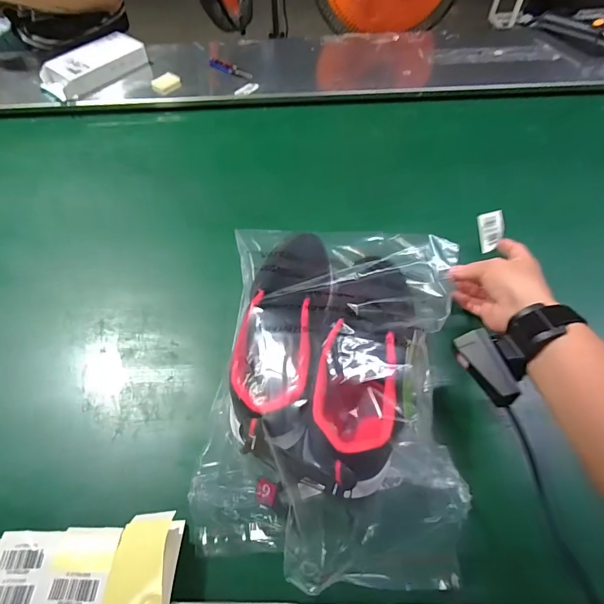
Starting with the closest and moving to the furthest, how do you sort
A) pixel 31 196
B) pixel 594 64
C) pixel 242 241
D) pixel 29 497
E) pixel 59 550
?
pixel 59 550 → pixel 29 497 → pixel 242 241 → pixel 31 196 → pixel 594 64

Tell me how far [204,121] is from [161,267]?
29.2 cm

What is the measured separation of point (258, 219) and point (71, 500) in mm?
509

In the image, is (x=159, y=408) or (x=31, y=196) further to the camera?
(x=31, y=196)

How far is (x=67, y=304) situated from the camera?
0.539m

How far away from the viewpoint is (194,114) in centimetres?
72.3

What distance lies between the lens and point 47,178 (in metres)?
0.665

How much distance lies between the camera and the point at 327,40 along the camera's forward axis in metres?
0.869

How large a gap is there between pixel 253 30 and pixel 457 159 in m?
0.813

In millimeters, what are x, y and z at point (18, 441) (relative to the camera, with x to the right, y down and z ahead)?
(-314, 154, 405)

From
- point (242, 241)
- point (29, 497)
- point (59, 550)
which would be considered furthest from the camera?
point (242, 241)

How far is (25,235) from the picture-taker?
59.2 centimetres

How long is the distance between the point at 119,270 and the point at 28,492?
1.096 ft

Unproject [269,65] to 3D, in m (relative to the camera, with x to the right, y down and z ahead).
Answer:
(-0.097, -0.654, 1.083)

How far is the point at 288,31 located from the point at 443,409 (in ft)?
3.999

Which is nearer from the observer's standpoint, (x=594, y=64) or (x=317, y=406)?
(x=317, y=406)

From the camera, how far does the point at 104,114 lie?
0.749m

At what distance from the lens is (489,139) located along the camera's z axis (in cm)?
76.6

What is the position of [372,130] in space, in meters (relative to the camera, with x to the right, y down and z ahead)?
(0.133, -0.335, 0.774)

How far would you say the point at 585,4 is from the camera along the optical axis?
2.056 meters

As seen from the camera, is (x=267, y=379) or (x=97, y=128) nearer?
(x=267, y=379)

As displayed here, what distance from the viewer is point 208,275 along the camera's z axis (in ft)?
2.089

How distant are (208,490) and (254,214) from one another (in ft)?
1.606
